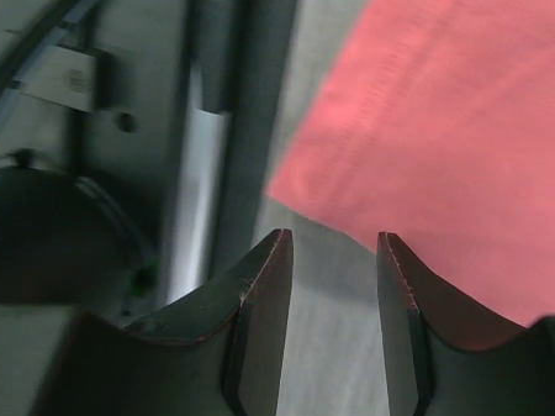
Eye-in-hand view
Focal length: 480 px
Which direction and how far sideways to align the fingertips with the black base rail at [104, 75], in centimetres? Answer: 7.0 centimetres left.
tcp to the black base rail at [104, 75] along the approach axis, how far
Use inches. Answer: Around 1.5 inches.
